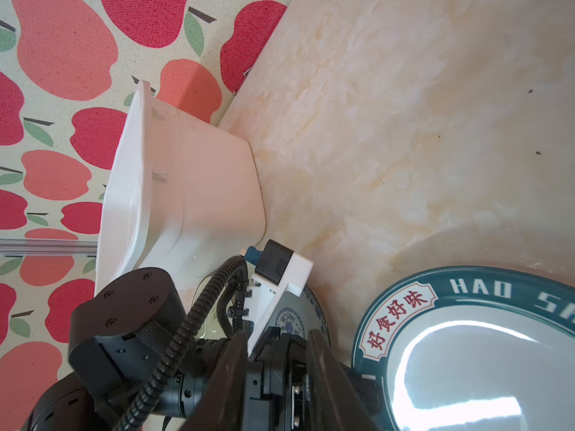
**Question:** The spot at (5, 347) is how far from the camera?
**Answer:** About 61.9 centimetres.

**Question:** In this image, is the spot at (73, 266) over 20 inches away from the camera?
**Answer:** Yes.

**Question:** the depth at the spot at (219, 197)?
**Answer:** The camera is 31.8 centimetres from the spot at (219, 197).

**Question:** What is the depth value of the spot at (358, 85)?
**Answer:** The depth is 27.1 centimetres.

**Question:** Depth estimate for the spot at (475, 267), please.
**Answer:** The depth is 17.1 centimetres.

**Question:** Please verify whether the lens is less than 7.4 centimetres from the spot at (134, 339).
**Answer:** No.

